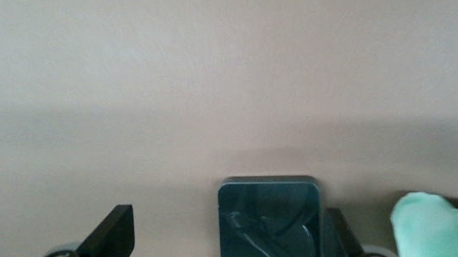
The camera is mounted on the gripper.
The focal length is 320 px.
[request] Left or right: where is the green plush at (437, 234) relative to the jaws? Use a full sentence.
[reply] To center on the green plush at (437, 234), the arm must translate right.
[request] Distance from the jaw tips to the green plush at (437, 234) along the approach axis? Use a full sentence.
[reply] The green plush at (437, 234) lies ahead of the gripper tips, along the gripper axis, by 0.6 centimetres.
